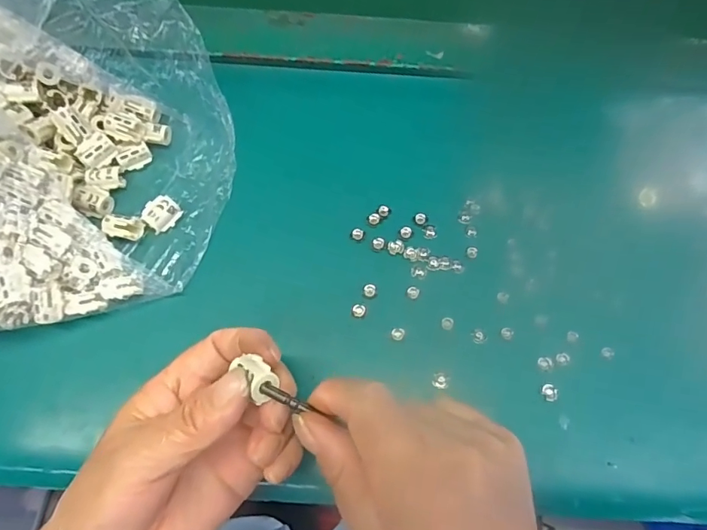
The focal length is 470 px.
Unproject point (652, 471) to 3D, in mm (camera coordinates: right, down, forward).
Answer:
(169, 117, 261)

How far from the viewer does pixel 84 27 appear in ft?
0.94

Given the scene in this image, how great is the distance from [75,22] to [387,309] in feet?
0.82

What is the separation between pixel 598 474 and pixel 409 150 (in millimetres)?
237

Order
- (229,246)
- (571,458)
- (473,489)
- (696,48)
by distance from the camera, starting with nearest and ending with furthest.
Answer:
1. (473,489)
2. (571,458)
3. (229,246)
4. (696,48)

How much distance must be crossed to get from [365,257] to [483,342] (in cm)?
9.3

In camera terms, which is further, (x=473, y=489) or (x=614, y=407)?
(x=614, y=407)

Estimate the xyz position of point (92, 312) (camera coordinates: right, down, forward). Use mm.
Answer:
(-154, 28, 289)

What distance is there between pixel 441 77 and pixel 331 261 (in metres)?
0.17

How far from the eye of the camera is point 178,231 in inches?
12.60

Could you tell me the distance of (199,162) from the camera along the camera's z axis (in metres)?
0.34

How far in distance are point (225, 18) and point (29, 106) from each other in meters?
0.16

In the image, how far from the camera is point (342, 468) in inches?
7.20

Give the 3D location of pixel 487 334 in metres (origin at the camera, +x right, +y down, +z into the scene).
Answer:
(0.084, 0.043, 0.292)

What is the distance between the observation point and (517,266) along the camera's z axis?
30.9 centimetres

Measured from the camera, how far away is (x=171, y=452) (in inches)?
7.87

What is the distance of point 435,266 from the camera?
0.31m

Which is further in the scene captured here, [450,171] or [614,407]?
[450,171]

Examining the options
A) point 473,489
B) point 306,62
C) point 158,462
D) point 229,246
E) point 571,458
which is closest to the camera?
point 473,489

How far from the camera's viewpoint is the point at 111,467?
0.20 m

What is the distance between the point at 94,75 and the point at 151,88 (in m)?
0.04

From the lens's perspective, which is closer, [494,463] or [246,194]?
[494,463]

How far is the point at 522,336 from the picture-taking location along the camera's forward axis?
28.9cm
